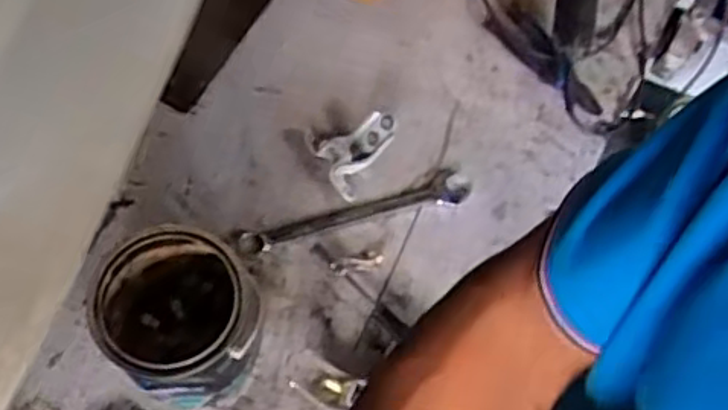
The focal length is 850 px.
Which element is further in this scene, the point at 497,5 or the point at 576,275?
the point at 497,5

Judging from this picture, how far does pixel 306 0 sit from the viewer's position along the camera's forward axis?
1.130 metres

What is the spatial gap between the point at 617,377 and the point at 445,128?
718mm

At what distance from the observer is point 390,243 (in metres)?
1.031

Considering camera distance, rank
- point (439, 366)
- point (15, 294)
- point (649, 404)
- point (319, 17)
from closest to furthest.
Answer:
point (15, 294), point (649, 404), point (439, 366), point (319, 17)

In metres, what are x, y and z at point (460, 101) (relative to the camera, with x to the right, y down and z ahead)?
(0.130, -0.139, 1.139)

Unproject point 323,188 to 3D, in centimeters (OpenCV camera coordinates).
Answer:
(-5.0, -2.1, 104.3)

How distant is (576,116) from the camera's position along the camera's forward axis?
109.9 cm

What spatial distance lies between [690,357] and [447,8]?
0.907 m

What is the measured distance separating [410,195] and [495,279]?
61.7 centimetres

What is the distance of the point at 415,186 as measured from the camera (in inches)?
41.24

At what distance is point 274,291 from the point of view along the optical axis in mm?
997

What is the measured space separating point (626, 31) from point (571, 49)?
0.373 ft

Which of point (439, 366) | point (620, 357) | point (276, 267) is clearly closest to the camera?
point (620, 357)

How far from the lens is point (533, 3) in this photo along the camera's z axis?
113.1cm

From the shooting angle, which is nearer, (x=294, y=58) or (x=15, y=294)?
(x=15, y=294)

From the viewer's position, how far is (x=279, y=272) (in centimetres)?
100.6

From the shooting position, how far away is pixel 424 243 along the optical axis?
1.009 metres

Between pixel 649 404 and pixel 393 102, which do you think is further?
pixel 393 102

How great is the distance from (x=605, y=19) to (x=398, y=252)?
1.567 feet

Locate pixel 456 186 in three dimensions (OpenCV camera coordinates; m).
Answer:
(0.114, -0.023, 1.050)

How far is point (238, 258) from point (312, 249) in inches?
3.59

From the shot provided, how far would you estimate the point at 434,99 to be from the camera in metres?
1.115
